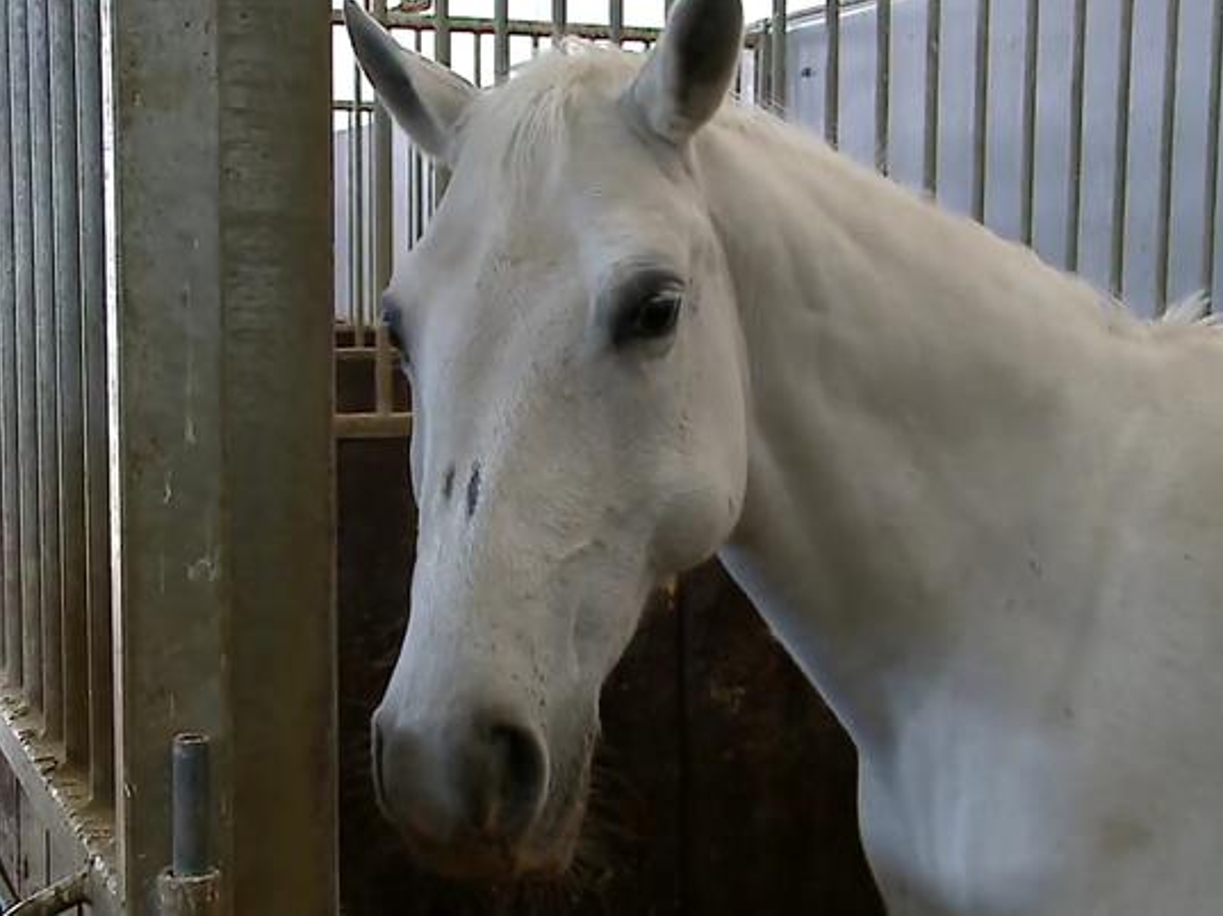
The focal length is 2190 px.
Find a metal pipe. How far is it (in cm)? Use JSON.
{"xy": [192, 805], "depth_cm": 162.7}
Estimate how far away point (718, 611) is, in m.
2.99
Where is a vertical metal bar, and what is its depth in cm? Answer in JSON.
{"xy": [383, 247], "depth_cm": 261.2}
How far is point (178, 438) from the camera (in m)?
1.66
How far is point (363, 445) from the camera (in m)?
2.69
